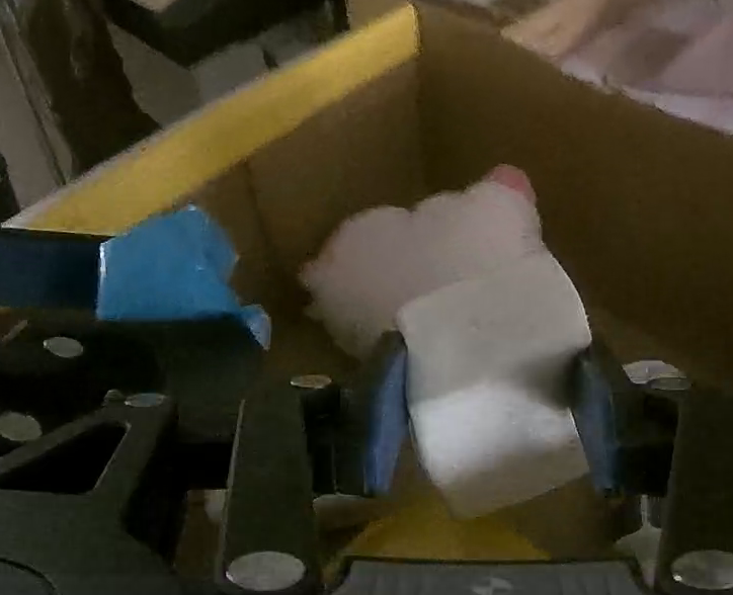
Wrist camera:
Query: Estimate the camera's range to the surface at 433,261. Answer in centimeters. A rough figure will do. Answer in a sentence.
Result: I'd estimate 27 cm.
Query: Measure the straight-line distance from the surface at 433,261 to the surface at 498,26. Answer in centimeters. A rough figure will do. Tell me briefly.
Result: Best guess: 22 cm.
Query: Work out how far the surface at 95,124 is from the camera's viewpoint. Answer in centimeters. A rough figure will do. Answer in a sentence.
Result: Its depth is about 73 cm.
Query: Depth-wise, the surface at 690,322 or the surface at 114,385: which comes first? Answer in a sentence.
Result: The surface at 114,385 is the nearer one.
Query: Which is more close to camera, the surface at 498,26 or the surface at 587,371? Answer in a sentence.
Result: It's the surface at 587,371.
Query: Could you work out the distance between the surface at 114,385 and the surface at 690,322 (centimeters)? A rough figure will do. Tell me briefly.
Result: Looks like 23 cm.
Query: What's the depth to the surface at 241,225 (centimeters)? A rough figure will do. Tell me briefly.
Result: 30 cm.
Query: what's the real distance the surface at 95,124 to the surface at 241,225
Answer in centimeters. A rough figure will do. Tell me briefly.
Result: Around 51 cm, point to point.
